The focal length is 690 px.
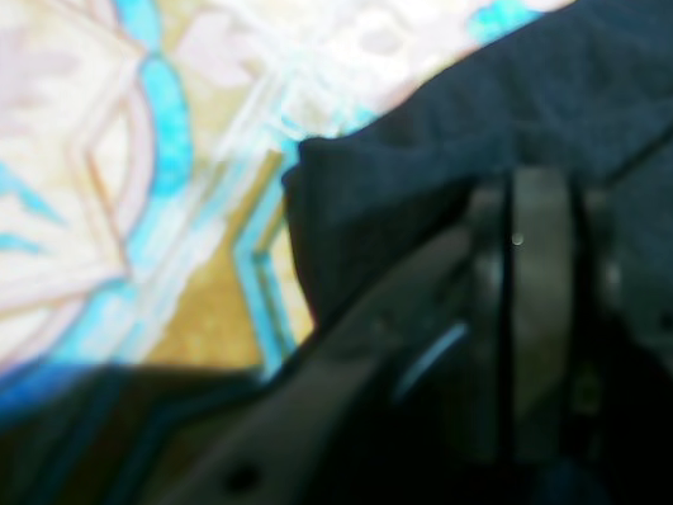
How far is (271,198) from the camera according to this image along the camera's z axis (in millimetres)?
129

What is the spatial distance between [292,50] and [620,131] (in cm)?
6.9

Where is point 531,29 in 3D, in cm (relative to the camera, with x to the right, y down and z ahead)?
(4.2, -4.9, 14.5)

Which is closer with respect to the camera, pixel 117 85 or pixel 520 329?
pixel 520 329

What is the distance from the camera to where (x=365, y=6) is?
0.463 feet

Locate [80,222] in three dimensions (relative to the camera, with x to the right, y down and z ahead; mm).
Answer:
(-38, -5, 122)

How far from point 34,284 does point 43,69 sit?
0.03 m

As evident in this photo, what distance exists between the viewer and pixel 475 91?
13.9 cm

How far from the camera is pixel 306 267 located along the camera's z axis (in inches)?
5.00

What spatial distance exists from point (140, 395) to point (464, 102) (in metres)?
0.08

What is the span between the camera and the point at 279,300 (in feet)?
0.41

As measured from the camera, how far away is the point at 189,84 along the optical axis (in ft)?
0.42

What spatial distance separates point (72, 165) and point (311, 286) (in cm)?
4.1

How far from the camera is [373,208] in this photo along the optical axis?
0.12 meters

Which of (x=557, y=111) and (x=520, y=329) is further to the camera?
(x=557, y=111)

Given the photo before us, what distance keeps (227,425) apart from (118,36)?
6.7cm

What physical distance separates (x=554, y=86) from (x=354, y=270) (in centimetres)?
6.0

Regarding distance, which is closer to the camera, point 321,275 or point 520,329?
point 520,329

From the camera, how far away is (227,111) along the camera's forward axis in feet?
0.43

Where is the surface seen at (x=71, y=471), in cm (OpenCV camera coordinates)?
(-3.7, 3.2, 11.6)

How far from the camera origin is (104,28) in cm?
12.8
